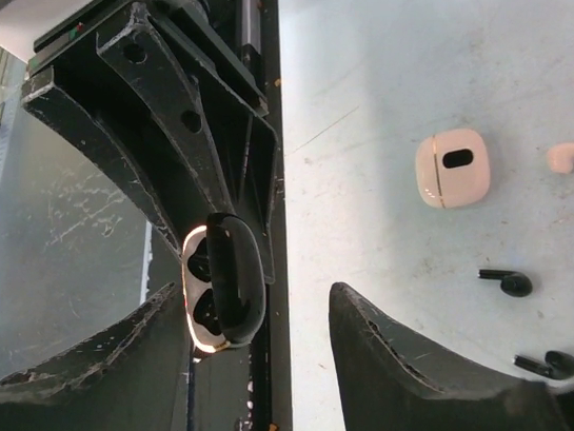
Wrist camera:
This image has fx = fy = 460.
Prompt: Is the beige case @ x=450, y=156 less than 11 centimetres from where the fingers end? Reply YES or NO.
Response: NO.

Prompt: How much reach is still needed along the approach axis to get level with the earbud @ x=559, y=369?
Response: 1.6 centimetres.

Prompt: how far left or right do the fingers have to go to be in line with the earbud @ x=559, y=369
Response: Right 16.1 centimetres.

